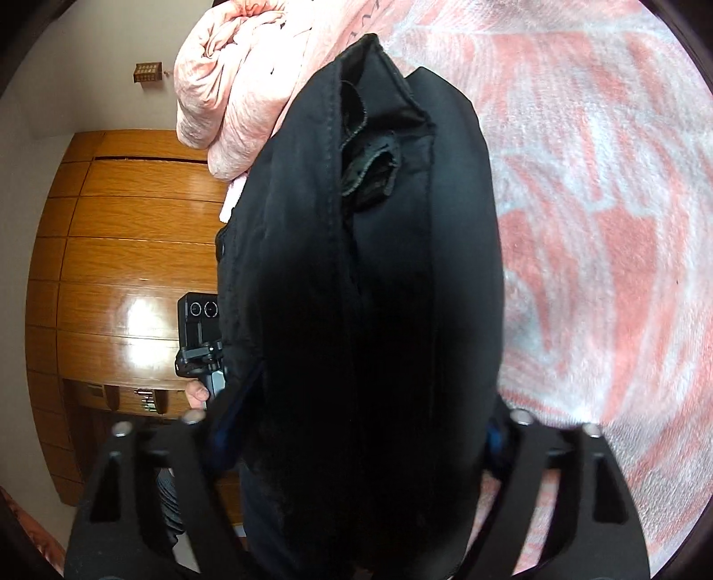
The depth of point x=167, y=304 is 177 centimeters.
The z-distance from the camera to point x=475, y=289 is 7 centimeters.
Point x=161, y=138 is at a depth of 182 centimeters.
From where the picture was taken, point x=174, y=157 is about 189 centimeters away.
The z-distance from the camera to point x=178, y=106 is 60 centimeters.
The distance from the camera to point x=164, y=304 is 175 centimeters.
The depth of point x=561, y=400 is 7 centimeters.
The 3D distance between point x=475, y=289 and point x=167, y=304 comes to 229 centimeters.
